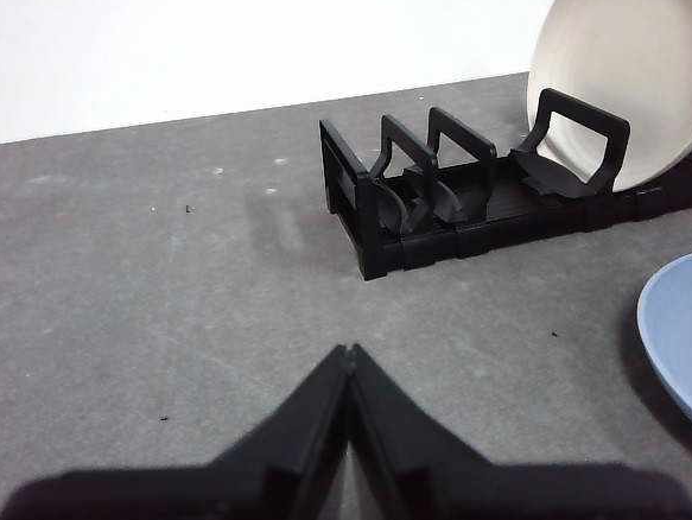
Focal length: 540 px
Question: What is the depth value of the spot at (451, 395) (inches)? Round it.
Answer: 11 inches

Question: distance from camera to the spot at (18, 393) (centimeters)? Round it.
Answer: 31 centimeters

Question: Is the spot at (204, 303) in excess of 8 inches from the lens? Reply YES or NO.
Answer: YES

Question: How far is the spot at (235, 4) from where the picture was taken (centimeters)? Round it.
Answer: 66 centimeters

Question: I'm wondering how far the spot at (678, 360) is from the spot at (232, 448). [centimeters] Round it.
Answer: 27 centimeters

